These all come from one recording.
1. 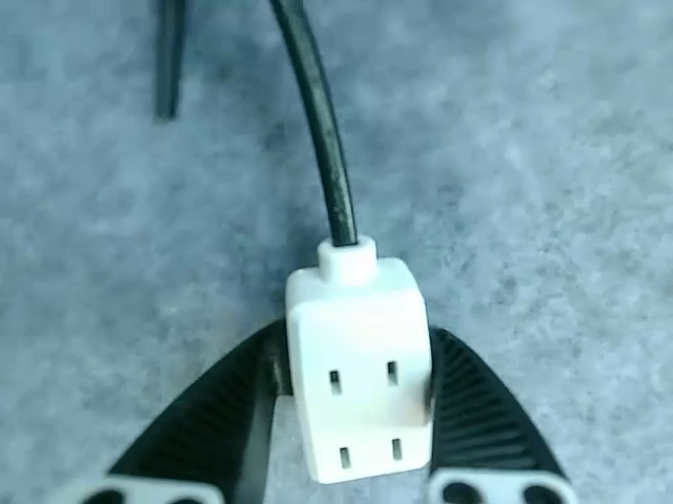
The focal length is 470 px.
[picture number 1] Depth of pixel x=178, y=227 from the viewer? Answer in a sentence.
The camera is separated from pixel x=178, y=227 by 11.9 cm.

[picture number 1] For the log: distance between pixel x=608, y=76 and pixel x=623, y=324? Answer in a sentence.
Measured in 3D, the distance from pixel x=608, y=76 to pixel x=623, y=324 is 6.8 cm.

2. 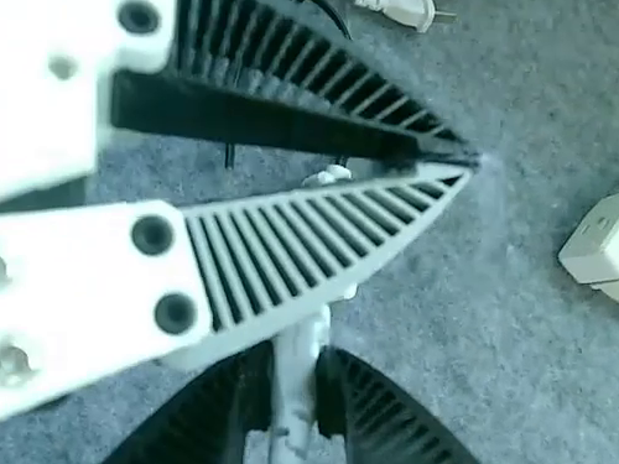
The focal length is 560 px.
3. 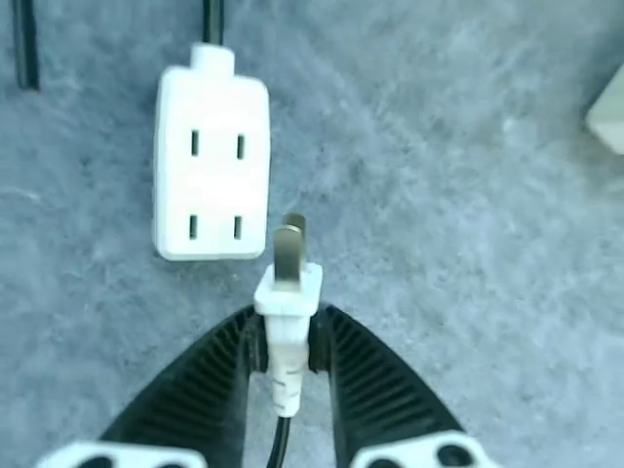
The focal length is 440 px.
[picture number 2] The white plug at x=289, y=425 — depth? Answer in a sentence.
The white plug at x=289, y=425 sits 11.4 cm from the camera.

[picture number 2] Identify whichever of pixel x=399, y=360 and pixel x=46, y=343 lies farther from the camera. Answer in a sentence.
In terms of distance to the camera, between pixel x=399, y=360 and pixel x=46, y=343 the larger belongs to pixel x=399, y=360.

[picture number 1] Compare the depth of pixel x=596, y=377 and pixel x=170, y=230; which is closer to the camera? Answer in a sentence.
Out of pixel x=596, y=377 and pixel x=170, y=230, closest to the camera is pixel x=170, y=230.

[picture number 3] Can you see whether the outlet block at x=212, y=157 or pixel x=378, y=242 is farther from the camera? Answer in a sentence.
As for the outlet block at x=212, y=157 and pixel x=378, y=242, the farther away is pixel x=378, y=242.

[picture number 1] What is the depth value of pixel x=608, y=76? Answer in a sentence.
Seen from the camera, pixel x=608, y=76 lies at a depth of 11.3 cm.

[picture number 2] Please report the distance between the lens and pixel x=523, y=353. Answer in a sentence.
The estimated depth of pixel x=523, y=353 from the camera is 25.5 cm.

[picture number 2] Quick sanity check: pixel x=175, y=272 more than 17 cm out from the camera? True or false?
false

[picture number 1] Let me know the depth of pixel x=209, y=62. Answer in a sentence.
The camera is separated from pixel x=209, y=62 by 10.7 cm.

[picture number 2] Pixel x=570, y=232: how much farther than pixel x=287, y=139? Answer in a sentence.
The offset in depth of pixel x=570, y=232 relative to pixel x=287, y=139 is 16.2 cm.

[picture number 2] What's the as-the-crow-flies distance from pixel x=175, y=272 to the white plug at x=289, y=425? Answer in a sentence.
The real-world distance between pixel x=175, y=272 and the white plug at x=289, y=425 is approximately 4.6 cm.

